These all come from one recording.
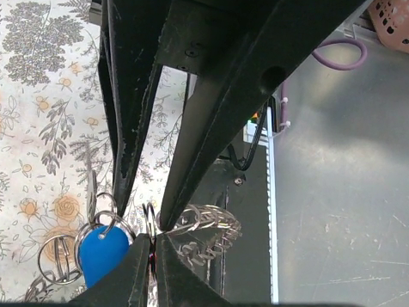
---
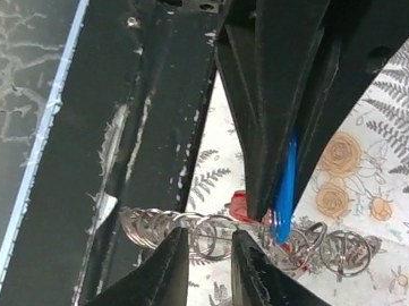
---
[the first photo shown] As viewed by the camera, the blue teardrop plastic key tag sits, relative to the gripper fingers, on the left.
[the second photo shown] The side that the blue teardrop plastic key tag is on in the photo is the right.
